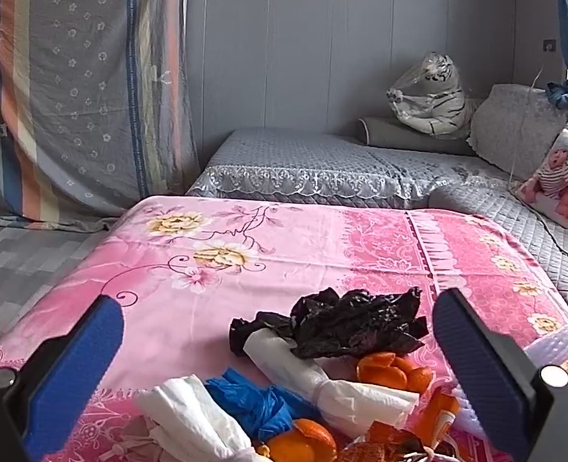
measured depth of the black plastic bag at <339, 323>: 0.3 m
distance from camera to the spot at pixel <152, 92>: 1.8 m
the spot at pixel <329, 322> depth value: 0.3 m
